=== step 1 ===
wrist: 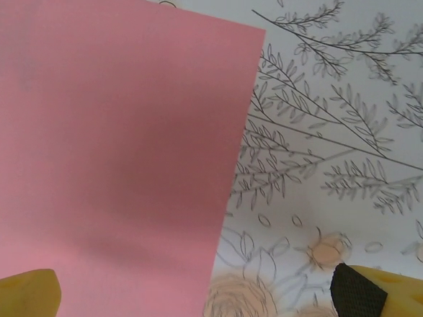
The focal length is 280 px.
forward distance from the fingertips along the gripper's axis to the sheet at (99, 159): 0.051 m
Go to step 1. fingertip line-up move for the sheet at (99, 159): left 0.045 m, then up 0.022 m
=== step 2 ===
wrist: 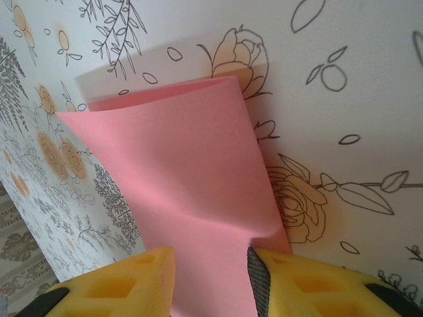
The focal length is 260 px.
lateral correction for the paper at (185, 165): left 0.011 m
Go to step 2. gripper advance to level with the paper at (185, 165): 0.009 m
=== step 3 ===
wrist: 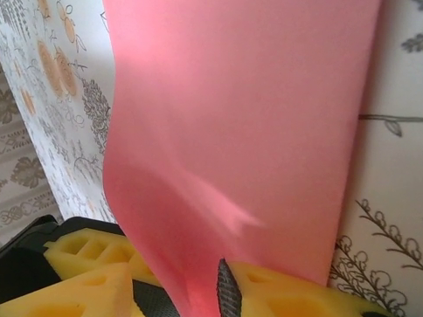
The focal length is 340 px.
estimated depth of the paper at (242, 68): 0.068 m
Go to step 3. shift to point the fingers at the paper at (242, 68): right 0.012 m, then up 0.057 m
